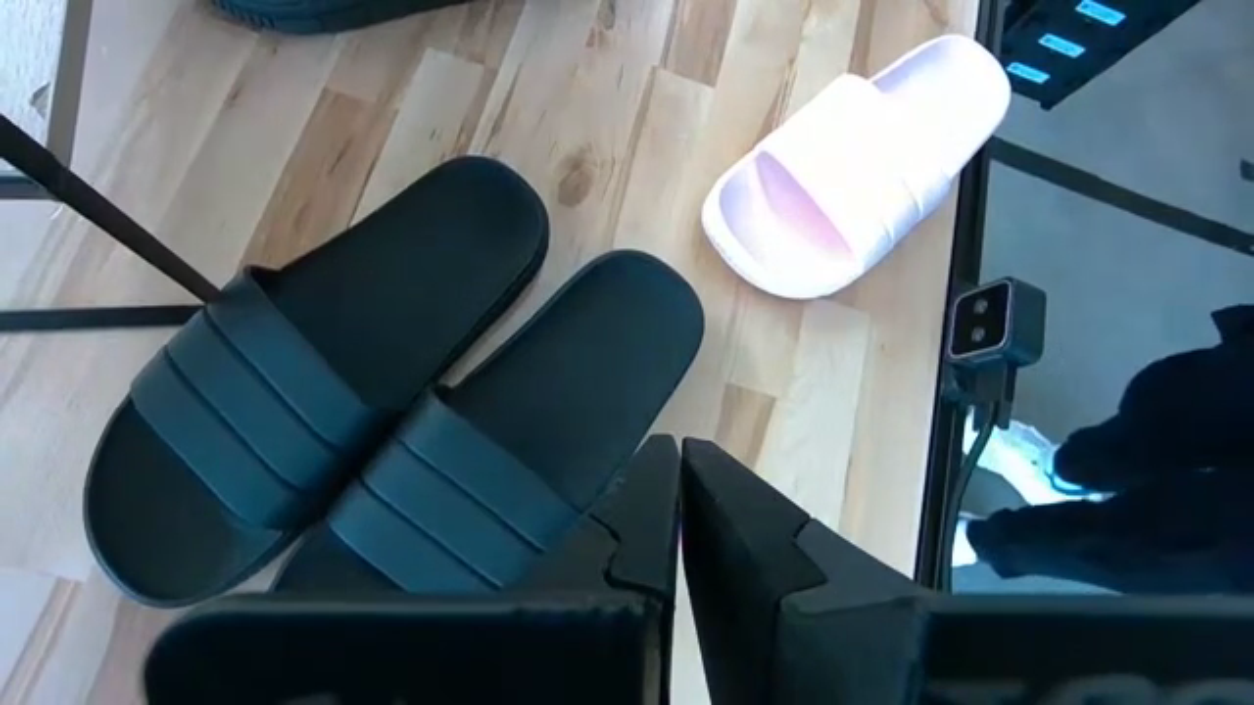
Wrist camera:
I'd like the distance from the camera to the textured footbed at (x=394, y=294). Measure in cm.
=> Its depth is about 30.5 centimetres.
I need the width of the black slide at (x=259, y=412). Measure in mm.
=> Something like 89 millimetres.
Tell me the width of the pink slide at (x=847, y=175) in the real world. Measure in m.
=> Around 0.093 metres across.
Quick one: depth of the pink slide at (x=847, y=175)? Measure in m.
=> Looks like 0.350 metres.
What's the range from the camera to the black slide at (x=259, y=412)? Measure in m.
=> Its depth is about 0.258 metres.
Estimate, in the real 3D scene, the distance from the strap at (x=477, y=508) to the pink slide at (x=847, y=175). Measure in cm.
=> Approximately 26.1 centimetres.
